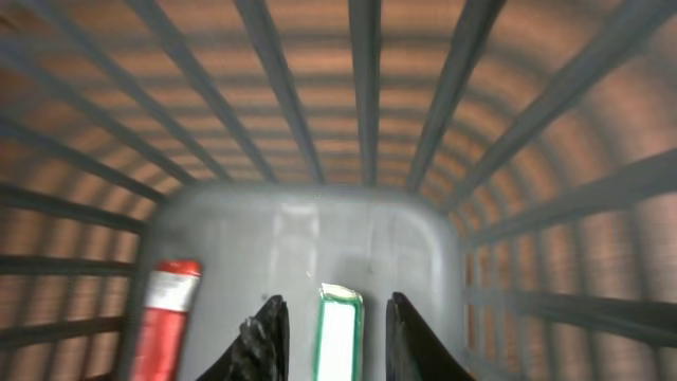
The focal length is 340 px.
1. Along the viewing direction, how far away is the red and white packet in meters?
~0.246 meters
